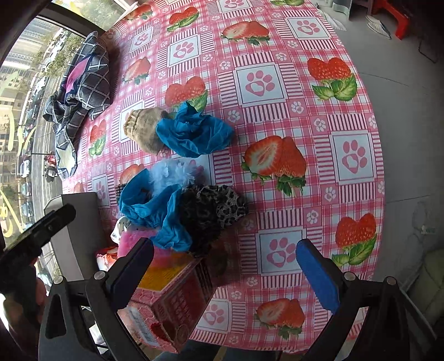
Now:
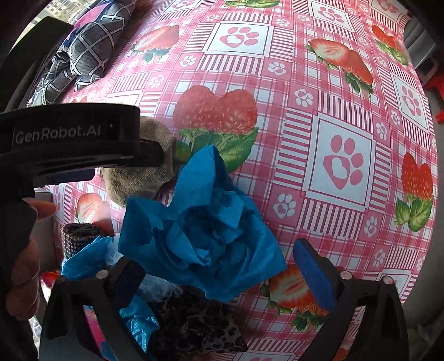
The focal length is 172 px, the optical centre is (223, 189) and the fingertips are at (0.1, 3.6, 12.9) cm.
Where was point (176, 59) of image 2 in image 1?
[154, 76]
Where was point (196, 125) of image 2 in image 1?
[178, 101]
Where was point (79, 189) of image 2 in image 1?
[119, 170]
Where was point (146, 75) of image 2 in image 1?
[141, 90]
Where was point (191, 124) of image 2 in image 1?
[175, 102]
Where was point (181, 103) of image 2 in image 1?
[167, 95]
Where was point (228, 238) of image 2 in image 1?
[198, 122]
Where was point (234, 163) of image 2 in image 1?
[201, 108]
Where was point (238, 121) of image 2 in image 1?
[197, 91]
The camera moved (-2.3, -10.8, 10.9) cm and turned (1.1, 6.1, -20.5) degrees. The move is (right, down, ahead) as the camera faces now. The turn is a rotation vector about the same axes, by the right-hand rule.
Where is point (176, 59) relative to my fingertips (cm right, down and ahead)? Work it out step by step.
In image 1: (154, 76)
Lens distortion: too large to triangulate
Depth ~ 14.8 cm
Right of the camera ~ -5.4 cm
Down from the camera ~ -14.8 cm
From the fingertips = (right, down, depth) - fingertips = (-5.4, -14.8, 14.8) - (0.1, 3.6, 12.9) = (-5.5, -18.4, 1.9) cm
Between the fingers? no
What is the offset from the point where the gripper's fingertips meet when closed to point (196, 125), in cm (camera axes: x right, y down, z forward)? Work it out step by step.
In image 1: (178, 101)
Lens distortion: too large to triangulate
Depth ~ 14.1 cm
Right of the camera ~ -2.4 cm
Down from the camera ~ -5.6 cm
From the fingertips = (right, down, depth) - fingertips = (-2.4, -5.6, 14.1) - (0.1, 3.6, 12.9) = (-2.5, -9.2, 1.2) cm
Between the fingers? no
